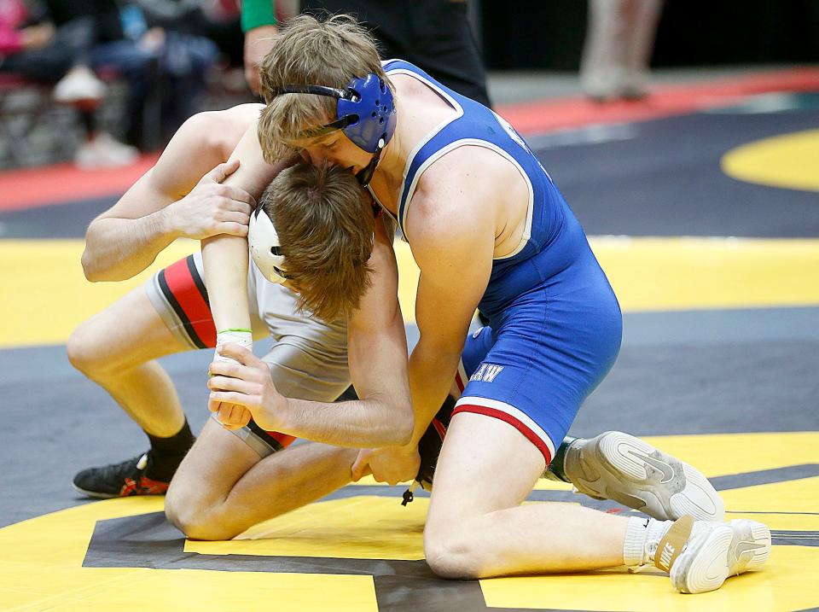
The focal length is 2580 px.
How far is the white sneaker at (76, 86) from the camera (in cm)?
1914.1
